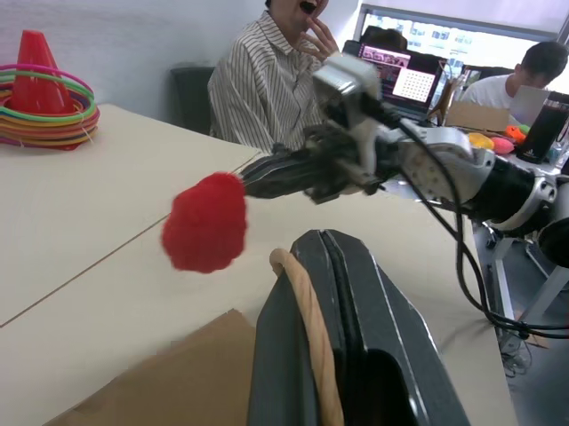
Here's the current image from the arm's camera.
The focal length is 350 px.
What's the distance between pixel <545, 249> and pixel <44, 330> in m? A rough figure will do. -> 0.44 metres
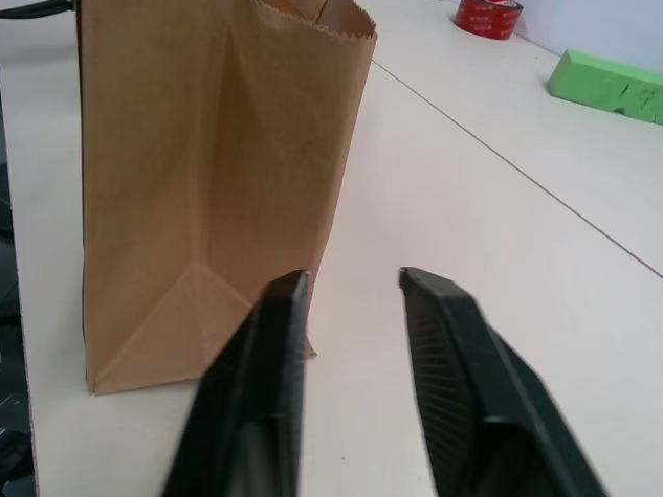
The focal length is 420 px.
What's the distance between pixel <164, 362> and pixel <240, 255> in m? A rough figure will do. -> 0.05 metres
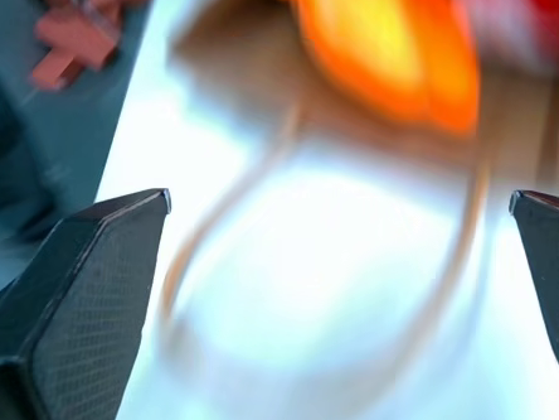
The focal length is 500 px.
What's the distance between pixel <355, 47> and pixel <549, 126> in m? A rough figure will do. -> 0.08 metres
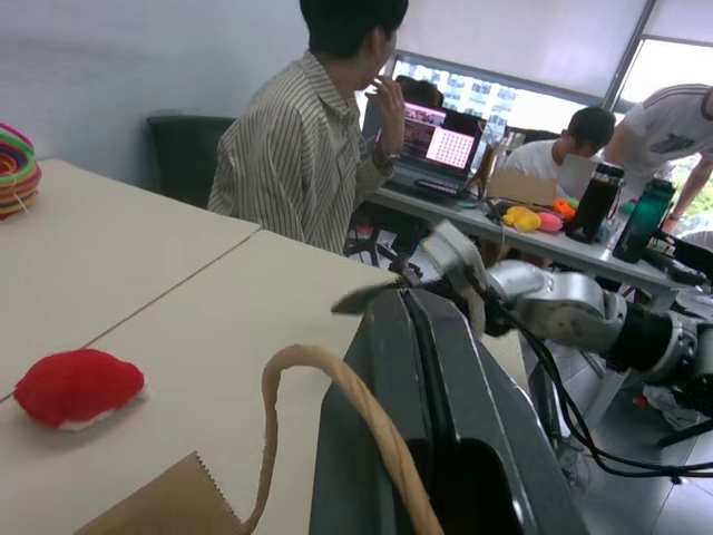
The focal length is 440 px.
What's the distance between pixel <475, 343> and pixel <121, 188> in m? A rough figure will do. -> 0.83 metres
